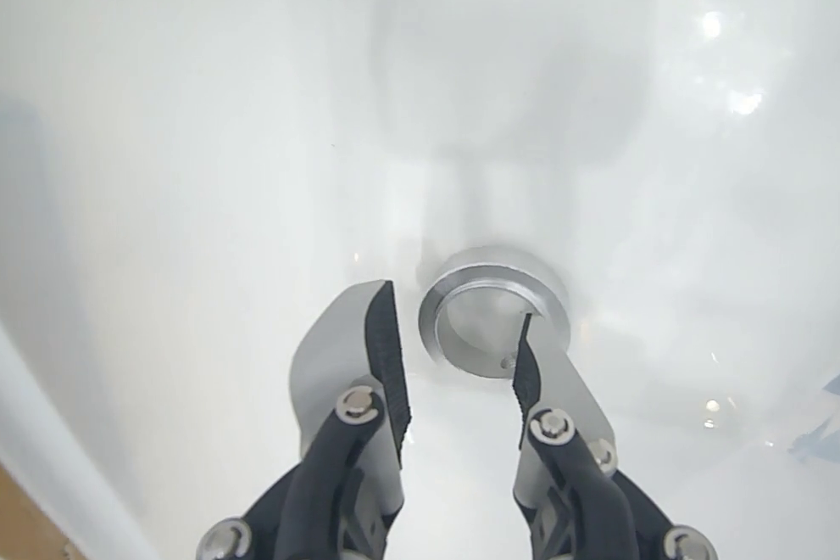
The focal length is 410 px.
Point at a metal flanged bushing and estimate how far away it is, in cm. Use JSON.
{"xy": [474, 310], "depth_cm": 14.2}
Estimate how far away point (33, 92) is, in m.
0.13
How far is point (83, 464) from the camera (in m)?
0.28
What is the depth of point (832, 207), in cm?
10.3
